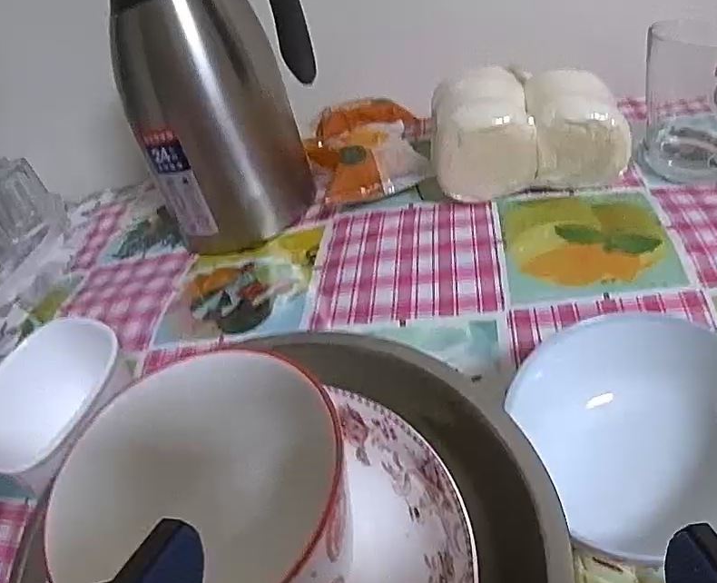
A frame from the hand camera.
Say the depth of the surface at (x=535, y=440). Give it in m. Approx. 0.208 m
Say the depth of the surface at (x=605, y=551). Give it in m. Approx. 0.148 m
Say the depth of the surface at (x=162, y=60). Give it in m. Approx. 0.354 m
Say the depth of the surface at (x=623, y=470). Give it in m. Approx. 0.210 m
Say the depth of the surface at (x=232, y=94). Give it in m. Approx. 0.379 m
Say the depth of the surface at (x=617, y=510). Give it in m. Approx. 0.202 m
